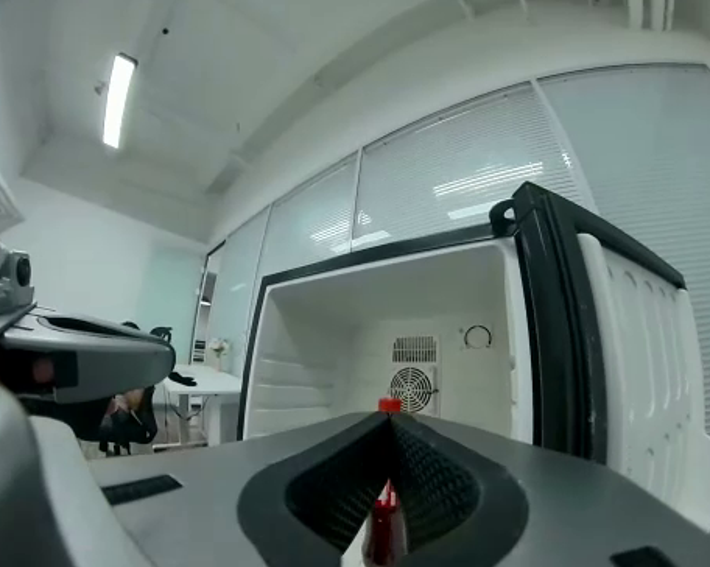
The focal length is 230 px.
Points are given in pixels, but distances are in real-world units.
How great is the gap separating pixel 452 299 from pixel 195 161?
12.974 ft

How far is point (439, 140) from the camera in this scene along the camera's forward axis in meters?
1.058

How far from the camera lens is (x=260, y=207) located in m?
2.278

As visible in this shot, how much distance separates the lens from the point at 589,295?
4.39 inches

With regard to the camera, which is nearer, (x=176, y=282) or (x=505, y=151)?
(x=505, y=151)

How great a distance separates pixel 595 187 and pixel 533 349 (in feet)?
2.937

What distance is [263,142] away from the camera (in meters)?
2.658

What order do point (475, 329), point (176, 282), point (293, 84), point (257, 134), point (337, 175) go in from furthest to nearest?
1. point (176, 282)
2. point (257, 134)
3. point (293, 84)
4. point (337, 175)
5. point (475, 329)

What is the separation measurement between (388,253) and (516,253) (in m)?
0.140

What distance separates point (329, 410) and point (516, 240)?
45.7cm

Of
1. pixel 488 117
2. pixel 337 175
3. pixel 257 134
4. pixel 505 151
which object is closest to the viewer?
pixel 505 151

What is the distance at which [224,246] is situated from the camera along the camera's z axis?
2.828 metres

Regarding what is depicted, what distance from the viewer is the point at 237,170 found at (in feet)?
10.102

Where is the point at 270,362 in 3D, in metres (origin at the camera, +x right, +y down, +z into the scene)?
(-0.144, 0.129, 0.377)

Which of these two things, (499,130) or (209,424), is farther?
(209,424)

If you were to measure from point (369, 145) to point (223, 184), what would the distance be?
115.96 inches

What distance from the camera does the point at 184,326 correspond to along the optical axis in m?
3.099

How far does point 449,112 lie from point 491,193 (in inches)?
24.79

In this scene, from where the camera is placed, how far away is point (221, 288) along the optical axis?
8.324 ft

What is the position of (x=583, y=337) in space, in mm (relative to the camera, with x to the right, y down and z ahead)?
(142, 33, 103)

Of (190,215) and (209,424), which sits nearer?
(209,424)

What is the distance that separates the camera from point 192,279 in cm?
329.3

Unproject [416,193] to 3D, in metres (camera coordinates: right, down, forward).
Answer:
(0.288, -0.438, 1.072)
